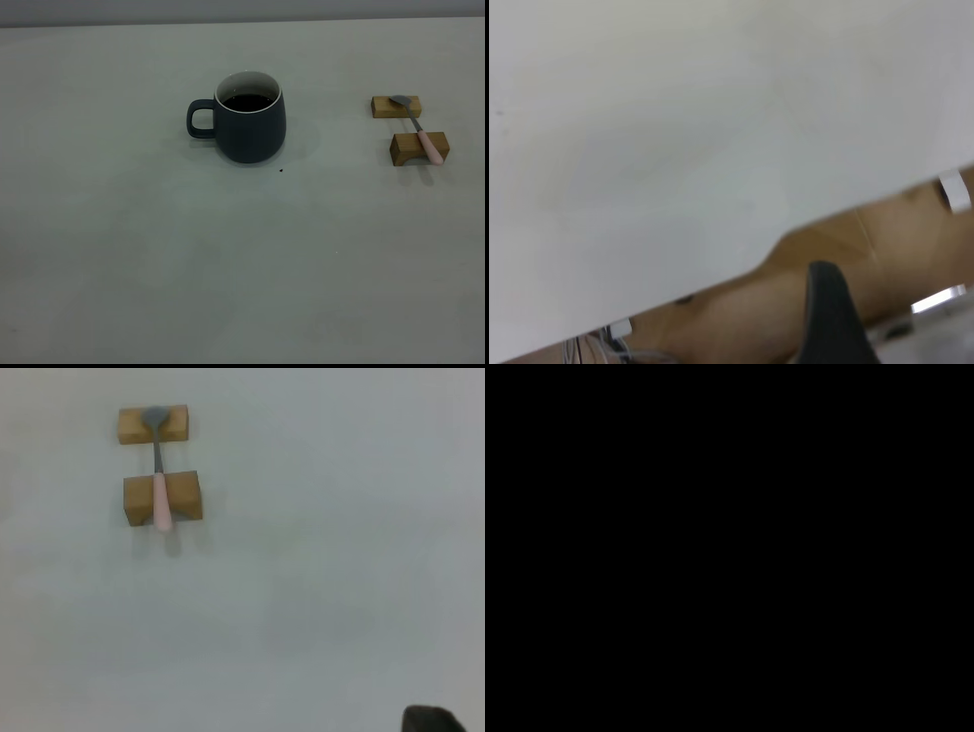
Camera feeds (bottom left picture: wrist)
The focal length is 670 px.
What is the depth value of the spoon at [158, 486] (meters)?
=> Looks like 0.55 m.
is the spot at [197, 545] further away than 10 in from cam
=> Yep.
